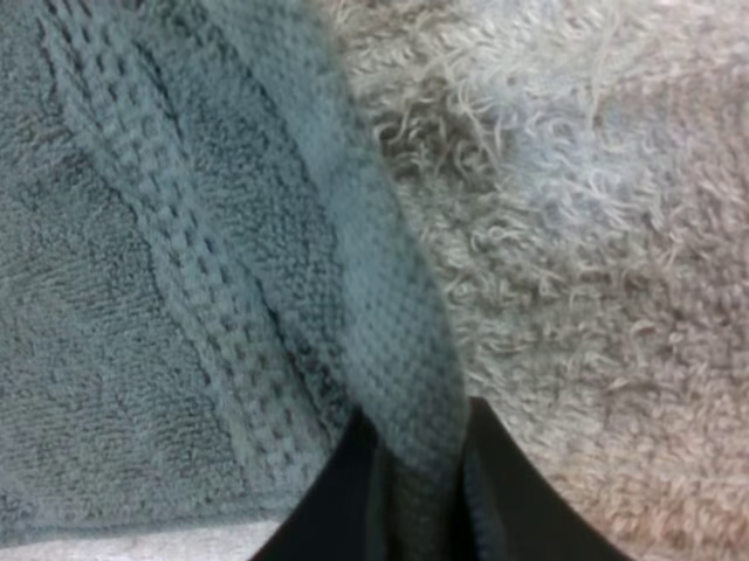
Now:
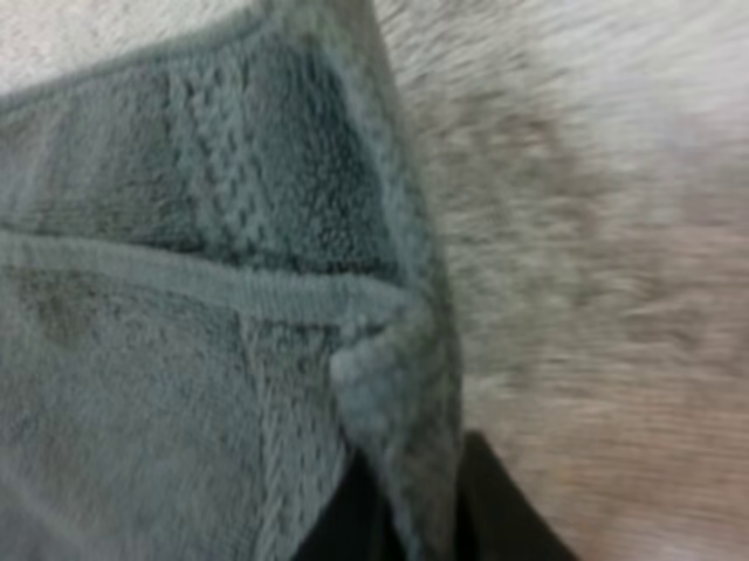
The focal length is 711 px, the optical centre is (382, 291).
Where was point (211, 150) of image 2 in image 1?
out of view
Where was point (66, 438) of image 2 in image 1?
out of view
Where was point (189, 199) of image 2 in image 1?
out of view
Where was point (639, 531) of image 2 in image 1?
out of view
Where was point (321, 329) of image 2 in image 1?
out of view
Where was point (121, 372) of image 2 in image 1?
out of view
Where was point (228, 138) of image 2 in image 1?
out of view
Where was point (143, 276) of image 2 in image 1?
out of view
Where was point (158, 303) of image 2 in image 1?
out of view
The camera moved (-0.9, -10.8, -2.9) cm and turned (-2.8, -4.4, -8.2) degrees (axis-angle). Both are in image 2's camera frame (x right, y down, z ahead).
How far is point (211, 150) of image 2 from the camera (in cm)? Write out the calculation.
Match in image 1: out of view, so can't triangulate
Estimated depth ≈ 14.0 cm
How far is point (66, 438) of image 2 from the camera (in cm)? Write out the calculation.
Match in image 1: out of view, so can't triangulate
Estimated depth ≈ 18.2 cm
